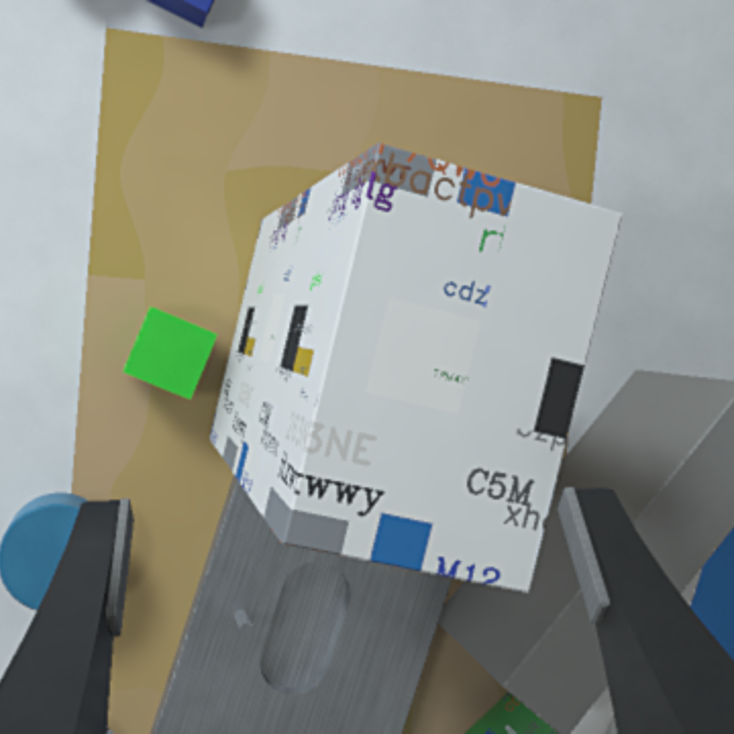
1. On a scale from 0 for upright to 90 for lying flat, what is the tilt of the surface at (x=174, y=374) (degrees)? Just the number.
90
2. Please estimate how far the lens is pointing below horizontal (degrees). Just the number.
74
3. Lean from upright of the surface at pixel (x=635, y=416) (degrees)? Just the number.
0
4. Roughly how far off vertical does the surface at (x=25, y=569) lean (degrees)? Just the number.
90
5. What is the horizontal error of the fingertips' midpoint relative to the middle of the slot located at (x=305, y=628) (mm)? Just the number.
151
